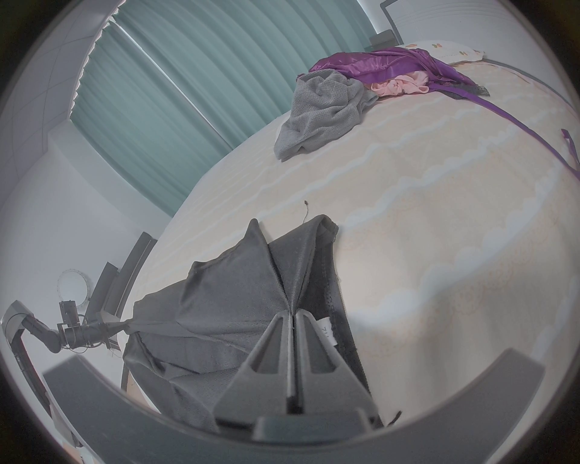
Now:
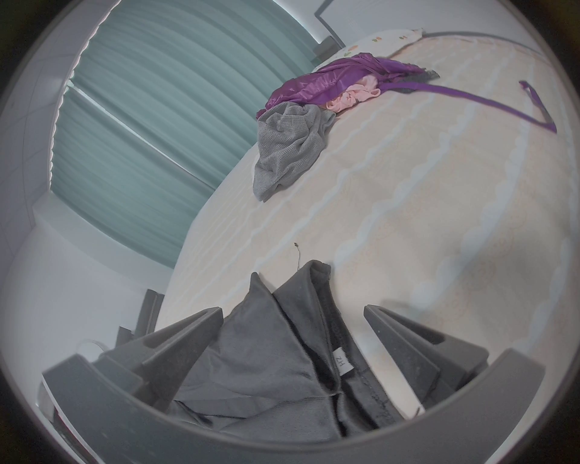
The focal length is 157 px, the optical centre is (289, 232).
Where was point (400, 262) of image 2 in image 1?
[418, 239]
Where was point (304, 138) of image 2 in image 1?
[342, 107]
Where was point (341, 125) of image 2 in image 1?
[381, 108]
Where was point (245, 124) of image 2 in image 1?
[282, 91]
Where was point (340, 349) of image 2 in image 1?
[327, 319]
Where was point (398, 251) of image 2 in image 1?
[418, 227]
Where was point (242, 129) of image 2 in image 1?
[277, 96]
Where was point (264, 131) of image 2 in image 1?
[302, 90]
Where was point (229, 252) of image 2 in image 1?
[233, 204]
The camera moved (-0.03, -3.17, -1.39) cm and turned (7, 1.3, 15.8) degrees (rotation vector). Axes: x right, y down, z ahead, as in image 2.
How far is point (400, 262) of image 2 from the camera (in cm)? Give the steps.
In image 1: (418, 239)
Lens distortion: too large to triangulate
Depth by eye ~ 10.4 cm
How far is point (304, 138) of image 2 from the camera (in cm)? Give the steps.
In image 1: (342, 107)
Lens distortion: too large to triangulate
Depth by eye ~ 26.0 cm
